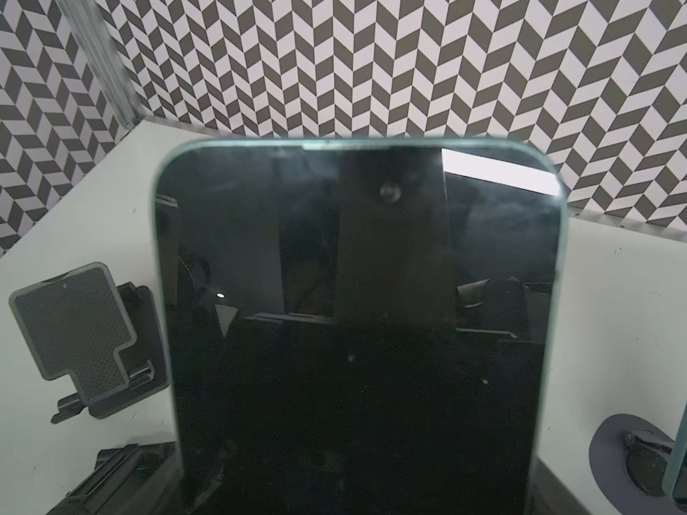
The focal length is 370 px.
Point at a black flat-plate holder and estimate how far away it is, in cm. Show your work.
Position in the image: (71, 314)
Edge pixels: (54, 278), (107, 396)
Size in pixels = √((107 − 54)² + (396 − 278)²) = 129 px
Real size ≈ 9.6 cm
Depth = focal length × real size / size in pixels = 370 × 9.6 / 129 = 27.5 cm
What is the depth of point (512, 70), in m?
0.39
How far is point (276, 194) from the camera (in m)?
0.06
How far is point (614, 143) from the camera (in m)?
0.41
